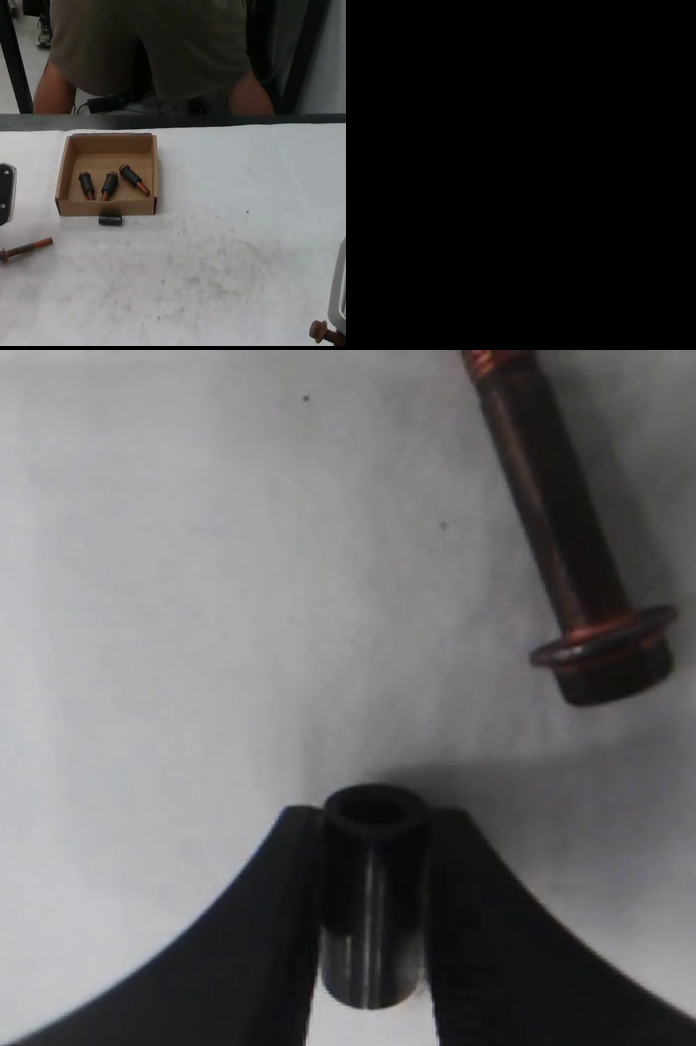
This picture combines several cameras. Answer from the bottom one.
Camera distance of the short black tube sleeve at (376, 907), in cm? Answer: Close to 11.1cm.
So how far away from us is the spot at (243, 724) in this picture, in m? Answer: Looks like 0.138m.
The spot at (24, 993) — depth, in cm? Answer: It's roughly 18.3cm from the lens.
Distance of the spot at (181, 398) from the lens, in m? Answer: That's 0.123m.
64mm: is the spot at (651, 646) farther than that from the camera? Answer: Yes.
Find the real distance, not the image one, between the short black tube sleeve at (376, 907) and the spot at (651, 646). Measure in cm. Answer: My estimate is 5.5cm.
